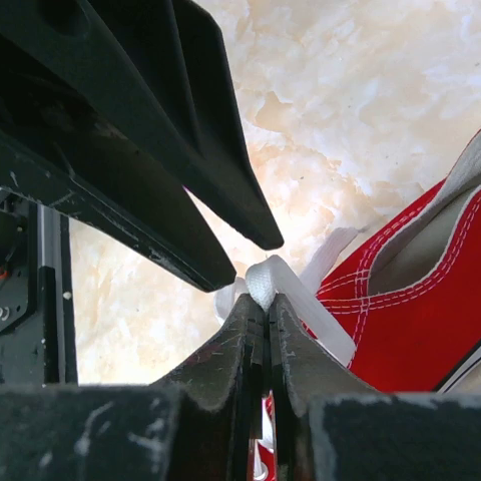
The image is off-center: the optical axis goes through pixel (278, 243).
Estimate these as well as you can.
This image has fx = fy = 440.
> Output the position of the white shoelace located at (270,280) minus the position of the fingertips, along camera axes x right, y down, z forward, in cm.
0.2, -0.9, -1.4
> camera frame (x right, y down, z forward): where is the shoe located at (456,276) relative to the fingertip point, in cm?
7.2, -0.8, 1.5
